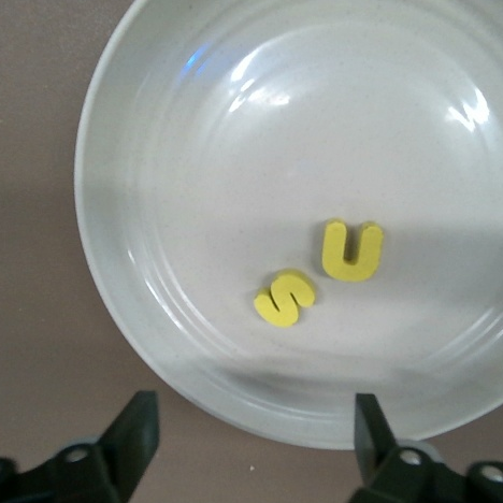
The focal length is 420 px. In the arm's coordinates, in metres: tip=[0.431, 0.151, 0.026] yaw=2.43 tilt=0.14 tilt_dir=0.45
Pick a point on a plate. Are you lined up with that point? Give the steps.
Plate: at (454, 123)
Going straight down, the gripper lands at: (263, 383)
Error right in the image ≈ 0.074 m
Error up in the image ≈ 0.109 m
Image right, in the arm's axes = (cos(yaw), sin(yaw)) = (cos(2.43), sin(2.43)) = (-0.757, 0.653)
Image up, in the arm's axes = (-sin(yaw), cos(yaw)) = (-0.653, -0.757)
Move = error right × image right + error up × image up = 0.074 × (-0.757, 0.653) + 0.109 × (-0.653, -0.757) = (-0.127, -0.034) m
New position = tip + move = (0.431, 0.151) + (-0.127, -0.034) = (0.304, 0.117) m
Distance to move = √((-0.127)² + (-0.034)²) = 0.131 m
Lined up (within 0.02 m)? 0.131 ≥ 0.02, so no
